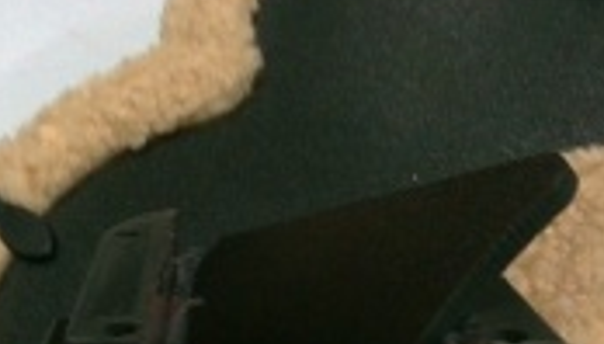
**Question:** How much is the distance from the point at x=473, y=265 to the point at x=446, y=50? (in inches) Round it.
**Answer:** 3

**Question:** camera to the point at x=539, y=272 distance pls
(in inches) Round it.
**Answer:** 4

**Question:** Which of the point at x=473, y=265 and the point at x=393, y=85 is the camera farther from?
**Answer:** point at x=393, y=85

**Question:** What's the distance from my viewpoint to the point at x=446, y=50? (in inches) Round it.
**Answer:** 6

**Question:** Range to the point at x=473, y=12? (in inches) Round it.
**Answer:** 6

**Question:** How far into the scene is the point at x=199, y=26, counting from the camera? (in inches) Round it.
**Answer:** 6

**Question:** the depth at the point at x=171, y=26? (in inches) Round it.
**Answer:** 6

